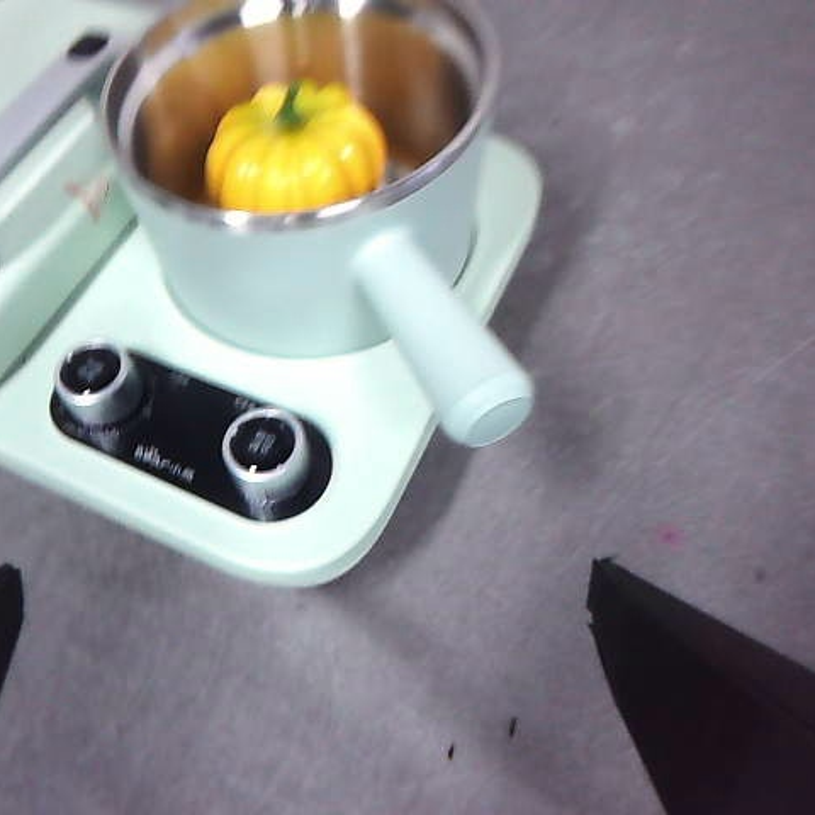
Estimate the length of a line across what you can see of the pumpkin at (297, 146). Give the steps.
Physical size ≈ 8.1 cm
Edge pixels: (208, 152), (386, 141)
Apparent size = √((386 − 208)² + (152 − 141)²) = 178 px
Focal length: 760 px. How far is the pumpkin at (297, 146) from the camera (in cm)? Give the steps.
Distance = focal length × physical size / apparent size = 760 × 8.1 / 178 = 34.6 cm
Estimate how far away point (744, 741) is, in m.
0.08
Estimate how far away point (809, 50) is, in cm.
48.8
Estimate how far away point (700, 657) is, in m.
0.09
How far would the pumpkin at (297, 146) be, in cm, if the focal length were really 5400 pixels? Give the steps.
Distance = focal length × physical size / apparent size = 5400 × 8.1 / 178 = 245.7 cm
